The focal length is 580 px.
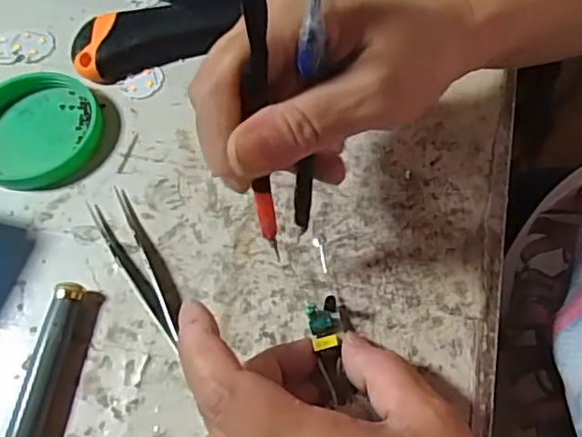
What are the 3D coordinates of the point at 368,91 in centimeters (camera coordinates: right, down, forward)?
(2.6, -4.3, 19.3)

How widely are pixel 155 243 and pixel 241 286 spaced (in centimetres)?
4.8

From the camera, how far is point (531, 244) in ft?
1.252

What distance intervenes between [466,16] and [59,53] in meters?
0.246

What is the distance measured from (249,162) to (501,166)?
0.156 m

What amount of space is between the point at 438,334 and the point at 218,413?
10.8cm

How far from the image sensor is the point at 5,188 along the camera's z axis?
315 millimetres

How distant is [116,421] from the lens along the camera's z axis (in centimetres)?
26.1

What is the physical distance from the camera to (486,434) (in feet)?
0.783

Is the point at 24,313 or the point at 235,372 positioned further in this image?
the point at 24,313

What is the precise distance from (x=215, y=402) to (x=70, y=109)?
0.204 m

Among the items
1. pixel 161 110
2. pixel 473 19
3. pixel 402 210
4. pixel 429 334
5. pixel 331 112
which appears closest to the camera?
pixel 331 112

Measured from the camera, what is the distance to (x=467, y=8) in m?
0.222

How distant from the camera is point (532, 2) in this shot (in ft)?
0.757

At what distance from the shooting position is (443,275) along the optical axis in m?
0.268

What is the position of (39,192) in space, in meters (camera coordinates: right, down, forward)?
(-0.122, -0.015, 0.314)

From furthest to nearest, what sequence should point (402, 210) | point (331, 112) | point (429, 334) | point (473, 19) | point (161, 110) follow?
point (161, 110)
point (402, 210)
point (429, 334)
point (473, 19)
point (331, 112)

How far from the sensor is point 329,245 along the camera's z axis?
282mm

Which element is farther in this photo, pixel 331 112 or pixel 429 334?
pixel 429 334

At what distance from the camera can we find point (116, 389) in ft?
0.874

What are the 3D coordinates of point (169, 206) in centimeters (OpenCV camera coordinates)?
(-5.8, -0.7, 30.1)

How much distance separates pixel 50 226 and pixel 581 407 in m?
0.262

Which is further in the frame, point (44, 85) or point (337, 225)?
point (44, 85)
